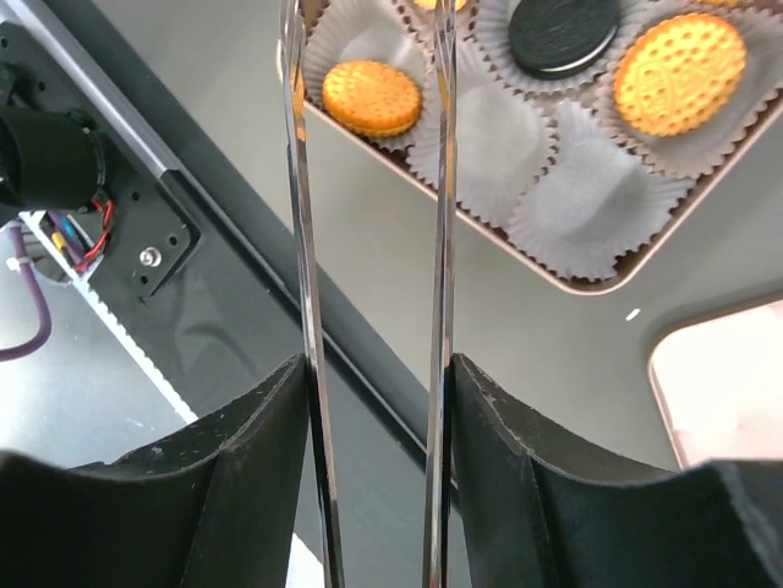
After turning the image a quarter turn clockwise, would the black sandwich cookie near (558, 37) sit below or above the round orange cookie near (680, 72)?
a: below
b: above
Answer: b
Suppose the frame were flipped horizontally; would the black sandwich cookie near (558, 37) then be rightward of the round orange cookie near (680, 72)?
a: yes
b: no
Answer: a
